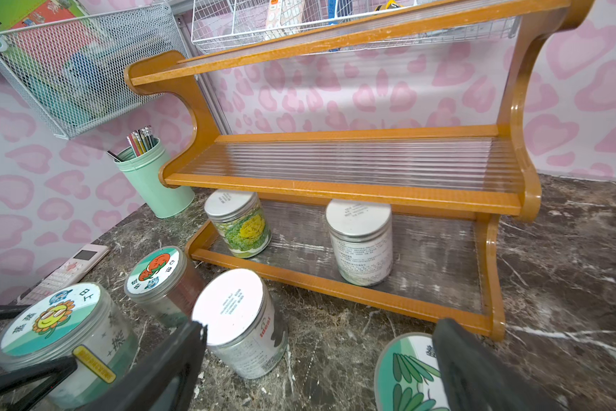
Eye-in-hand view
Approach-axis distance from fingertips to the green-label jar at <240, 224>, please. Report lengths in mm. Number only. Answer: 264
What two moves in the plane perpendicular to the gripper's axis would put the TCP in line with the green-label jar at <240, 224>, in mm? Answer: 123 to the left; 119 down
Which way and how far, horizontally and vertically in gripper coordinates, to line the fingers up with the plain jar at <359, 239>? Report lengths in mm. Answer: 51 to the right; 81 down
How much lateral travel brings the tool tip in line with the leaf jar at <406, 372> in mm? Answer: 75 to the right
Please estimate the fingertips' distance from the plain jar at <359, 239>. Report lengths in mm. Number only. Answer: 199
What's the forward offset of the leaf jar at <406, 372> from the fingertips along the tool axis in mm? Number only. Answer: 57
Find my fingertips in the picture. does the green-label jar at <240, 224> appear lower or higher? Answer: higher
